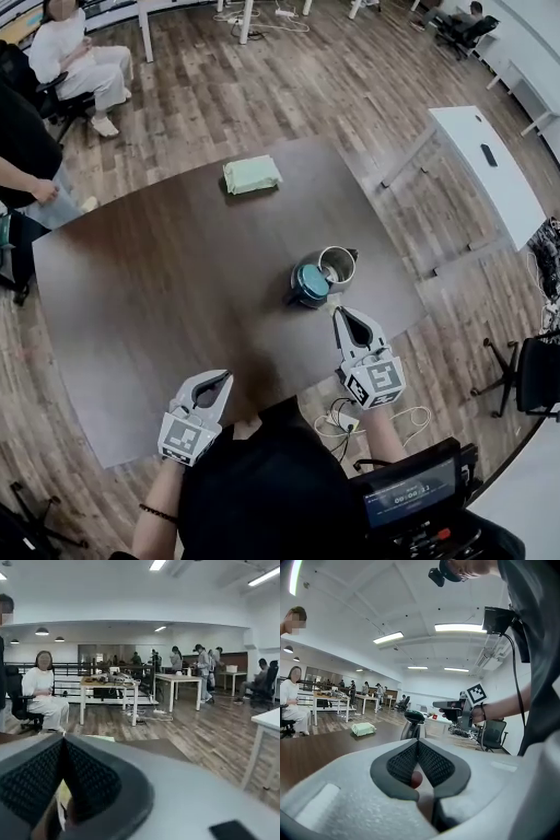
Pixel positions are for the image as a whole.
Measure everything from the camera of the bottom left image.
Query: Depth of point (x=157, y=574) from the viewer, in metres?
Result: 3.568
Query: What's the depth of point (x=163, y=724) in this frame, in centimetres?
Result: 312.7
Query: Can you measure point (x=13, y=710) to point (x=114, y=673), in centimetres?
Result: 187.1
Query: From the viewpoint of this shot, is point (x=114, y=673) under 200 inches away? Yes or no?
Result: Yes.
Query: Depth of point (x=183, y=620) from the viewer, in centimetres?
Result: 407.3
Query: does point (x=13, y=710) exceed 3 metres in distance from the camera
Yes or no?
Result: No.
